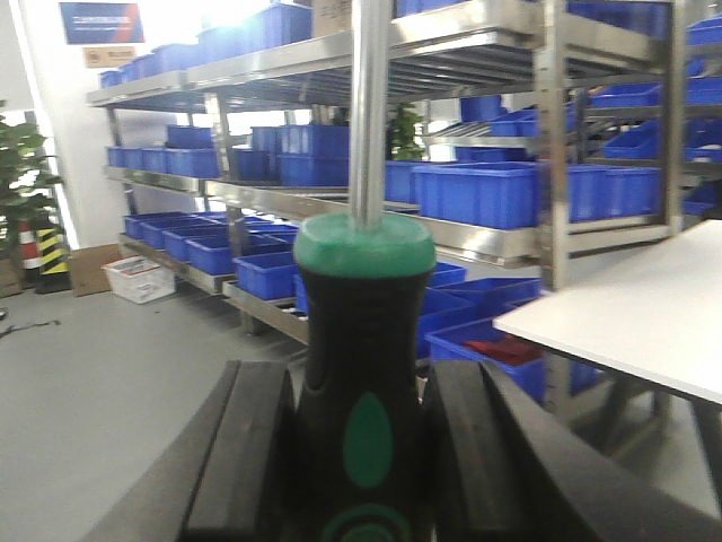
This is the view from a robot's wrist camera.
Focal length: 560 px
What's the depth to the surface at 40,383 (m)? Leave out the unit.
2.35
Which is the more distant of the surface at 194,176 and the surface at 474,462?
surface at 194,176
Estimate how far the surface at 40,383 lies from the surface at 412,68 in the physical scene. Measure in m. Leave out the unit.
1.97
From the camera's point of view, is the surface at 412,68 or the surface at 289,297 farther away?
surface at 289,297
If I drew a straight line from the surface at 474,462 to the surface at 194,176, how long would it be (m)? Leave out the unit.
2.94
Estimate depth: the surface at 307,140. Measure in m. Leave out the unit.
2.63
How far away from the viewer does the surface at 272,261 sit (m)? Leave out the unit.
2.84
